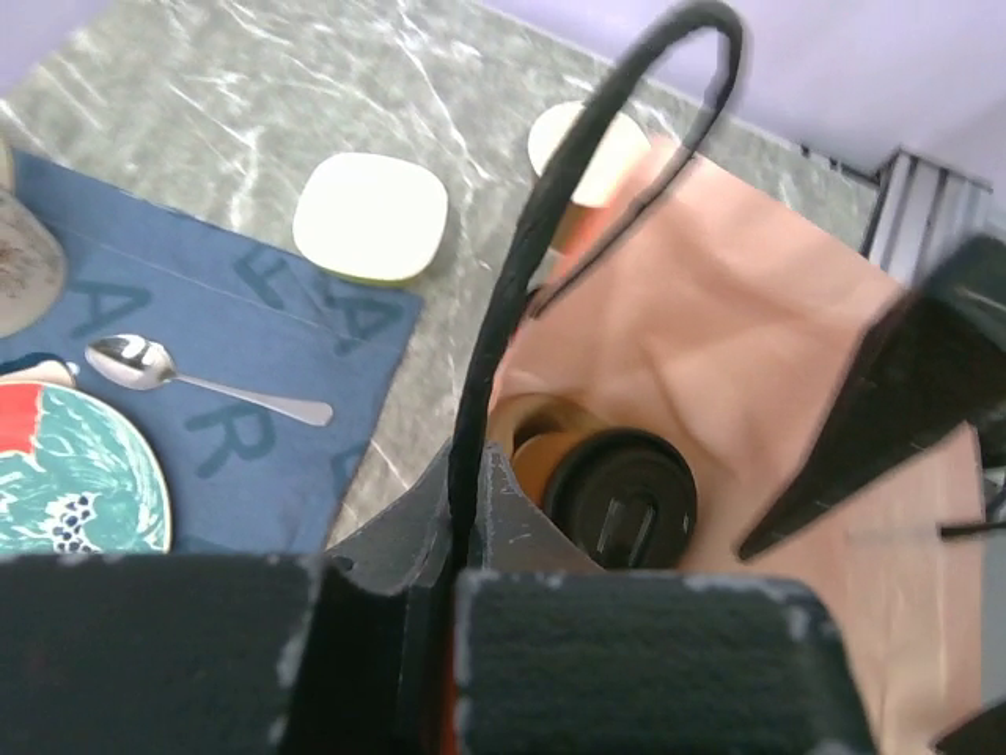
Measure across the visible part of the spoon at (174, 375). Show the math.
Physical span: about 16.9 cm
Edge pixels: (86, 346), (323, 425)
Span in pixels = sqrt((323 - 86)^2 + (425 - 346)^2) = 250 px
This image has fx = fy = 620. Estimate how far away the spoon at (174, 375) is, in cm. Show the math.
Distance = focal length * physical span / span in pixels = 620 * 16.9 / 250 = 41.9 cm
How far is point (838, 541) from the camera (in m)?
0.222
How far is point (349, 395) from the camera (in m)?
0.441
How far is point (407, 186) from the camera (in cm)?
45.9
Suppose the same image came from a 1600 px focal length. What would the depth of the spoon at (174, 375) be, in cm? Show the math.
Distance = focal length * physical span / span in pixels = 1600 * 16.9 / 250 = 108.2 cm
